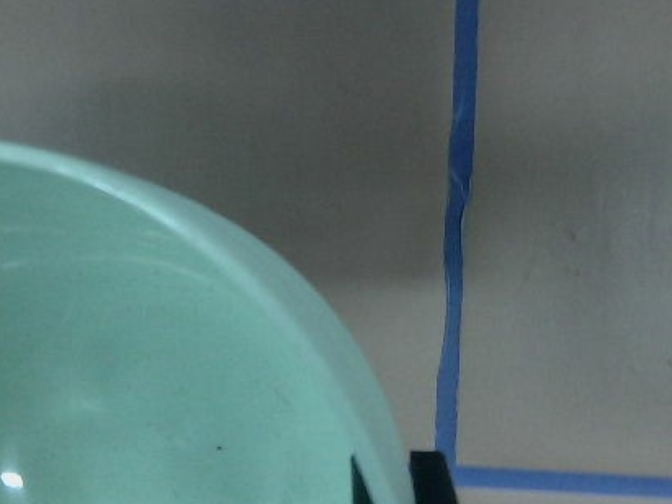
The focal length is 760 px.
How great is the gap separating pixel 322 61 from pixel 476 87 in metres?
0.069

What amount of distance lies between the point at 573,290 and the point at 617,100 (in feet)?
0.282

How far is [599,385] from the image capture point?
0.346 m

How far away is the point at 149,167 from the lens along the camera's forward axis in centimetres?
34.8

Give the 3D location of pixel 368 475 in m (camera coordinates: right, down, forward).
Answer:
(0.006, 0.041, 0.141)

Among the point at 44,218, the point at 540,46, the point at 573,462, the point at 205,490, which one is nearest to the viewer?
the point at 44,218

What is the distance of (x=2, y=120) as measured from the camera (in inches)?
13.83

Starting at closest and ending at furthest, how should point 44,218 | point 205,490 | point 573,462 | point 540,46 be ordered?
point 44,218 → point 205,490 → point 540,46 → point 573,462

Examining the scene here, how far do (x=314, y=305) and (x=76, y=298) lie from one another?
0.069m

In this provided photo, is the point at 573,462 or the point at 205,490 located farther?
the point at 573,462

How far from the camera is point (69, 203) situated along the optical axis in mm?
172

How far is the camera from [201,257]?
0.185 meters

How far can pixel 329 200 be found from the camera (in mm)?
344

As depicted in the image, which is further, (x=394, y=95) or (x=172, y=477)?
(x=394, y=95)

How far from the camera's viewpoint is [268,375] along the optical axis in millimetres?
193

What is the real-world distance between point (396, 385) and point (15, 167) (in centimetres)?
22.8

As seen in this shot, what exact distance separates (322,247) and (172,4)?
5.08 inches

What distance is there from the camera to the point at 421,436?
0.355 m

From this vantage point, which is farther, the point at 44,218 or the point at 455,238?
the point at 455,238

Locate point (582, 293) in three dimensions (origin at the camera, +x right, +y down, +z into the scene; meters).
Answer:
(0.111, 0.019, 0.341)

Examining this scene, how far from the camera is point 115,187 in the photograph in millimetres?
152

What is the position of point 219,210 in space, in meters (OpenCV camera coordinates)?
(-0.053, -0.019, 0.348)

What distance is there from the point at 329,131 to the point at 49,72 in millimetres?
132
